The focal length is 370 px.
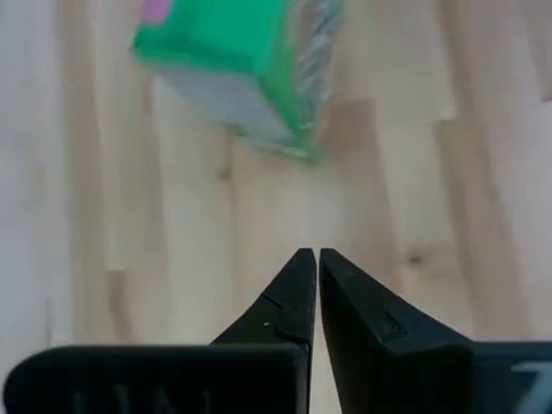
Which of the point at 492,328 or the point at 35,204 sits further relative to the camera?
the point at 35,204

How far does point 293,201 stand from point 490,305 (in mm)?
120

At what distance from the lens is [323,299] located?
0.093 meters

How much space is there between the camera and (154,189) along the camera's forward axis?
244 millimetres

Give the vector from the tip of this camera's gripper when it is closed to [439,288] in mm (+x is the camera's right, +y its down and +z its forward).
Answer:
(74, 26, 89)

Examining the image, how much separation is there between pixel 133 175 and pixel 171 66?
150mm

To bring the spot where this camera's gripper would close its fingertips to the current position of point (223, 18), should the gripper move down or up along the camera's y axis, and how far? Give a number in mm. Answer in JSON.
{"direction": "up", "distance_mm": 72}

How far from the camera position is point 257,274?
223mm

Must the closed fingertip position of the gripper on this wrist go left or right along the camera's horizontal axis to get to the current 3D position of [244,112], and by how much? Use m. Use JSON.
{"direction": "left", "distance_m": 0.027}

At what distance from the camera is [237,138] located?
234 millimetres

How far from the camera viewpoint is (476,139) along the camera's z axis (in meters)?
0.201

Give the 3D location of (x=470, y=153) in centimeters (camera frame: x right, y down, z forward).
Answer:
(10.7, -2.9, 20.1)

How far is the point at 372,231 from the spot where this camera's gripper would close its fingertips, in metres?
0.109

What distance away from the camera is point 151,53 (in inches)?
4.43

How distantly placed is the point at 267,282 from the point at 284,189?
0.184 feet

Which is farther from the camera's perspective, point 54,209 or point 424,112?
point 54,209

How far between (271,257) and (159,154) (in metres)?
0.100

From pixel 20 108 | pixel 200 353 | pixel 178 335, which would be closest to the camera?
pixel 200 353

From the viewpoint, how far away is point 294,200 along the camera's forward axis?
0.728ft

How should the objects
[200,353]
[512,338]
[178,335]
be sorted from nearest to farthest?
[200,353], [512,338], [178,335]

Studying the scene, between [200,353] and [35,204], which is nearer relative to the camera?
[200,353]

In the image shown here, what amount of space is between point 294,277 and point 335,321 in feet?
0.043

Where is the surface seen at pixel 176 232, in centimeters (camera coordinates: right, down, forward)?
(-6.2, 1.6, 23.7)

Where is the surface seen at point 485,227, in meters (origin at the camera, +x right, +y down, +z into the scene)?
(0.113, 0.011, 0.196)

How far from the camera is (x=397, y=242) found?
20.6 centimetres

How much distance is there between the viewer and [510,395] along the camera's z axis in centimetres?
3.5

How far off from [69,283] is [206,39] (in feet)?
0.689
